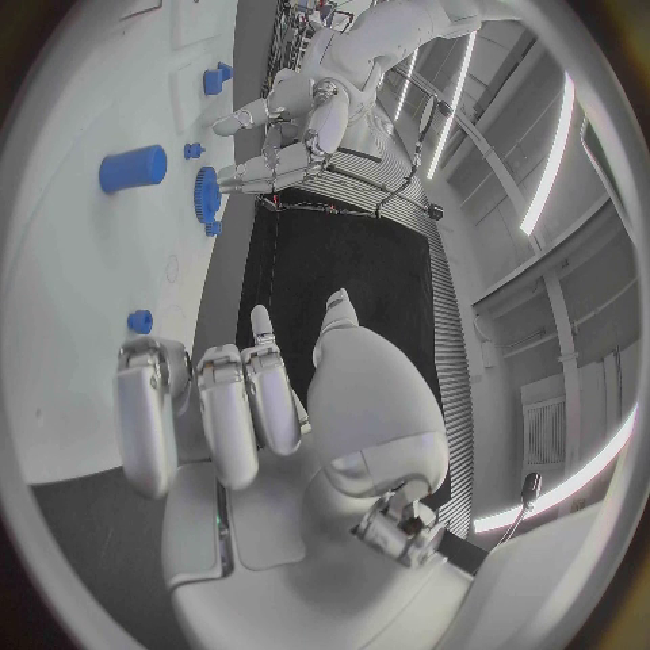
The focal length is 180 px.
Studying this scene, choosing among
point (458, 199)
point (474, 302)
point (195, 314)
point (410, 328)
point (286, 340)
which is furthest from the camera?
point (458, 199)

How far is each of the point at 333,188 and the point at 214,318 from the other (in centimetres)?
90.9

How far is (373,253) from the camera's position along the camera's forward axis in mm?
1012

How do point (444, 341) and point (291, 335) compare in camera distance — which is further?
point (444, 341)

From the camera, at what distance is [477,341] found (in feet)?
3.961

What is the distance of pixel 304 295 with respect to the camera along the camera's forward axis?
2.861 ft

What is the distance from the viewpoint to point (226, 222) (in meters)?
0.311

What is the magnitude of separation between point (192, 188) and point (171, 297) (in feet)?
0.335

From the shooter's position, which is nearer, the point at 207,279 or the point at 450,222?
the point at 207,279

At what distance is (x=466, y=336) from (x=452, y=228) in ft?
3.166

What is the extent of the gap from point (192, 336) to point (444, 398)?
135.0cm

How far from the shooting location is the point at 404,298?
1035 mm

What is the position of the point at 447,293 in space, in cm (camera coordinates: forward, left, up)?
(120.3, -99.5, 19.0)

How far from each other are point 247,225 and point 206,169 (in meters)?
0.372

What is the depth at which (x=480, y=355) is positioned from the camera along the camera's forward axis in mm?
1180

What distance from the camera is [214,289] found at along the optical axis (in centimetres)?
29.4

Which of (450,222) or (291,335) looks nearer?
(291,335)

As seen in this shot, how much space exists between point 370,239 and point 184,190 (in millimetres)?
1031

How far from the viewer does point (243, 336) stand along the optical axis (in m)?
0.779

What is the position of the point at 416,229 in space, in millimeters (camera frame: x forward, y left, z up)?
(1195, -734, 570)

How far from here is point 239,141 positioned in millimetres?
275

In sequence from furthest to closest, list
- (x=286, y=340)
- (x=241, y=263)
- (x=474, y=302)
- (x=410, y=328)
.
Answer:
(x=474, y=302) → (x=410, y=328) → (x=286, y=340) → (x=241, y=263)

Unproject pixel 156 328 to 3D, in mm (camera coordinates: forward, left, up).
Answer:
(126, 146, -3)
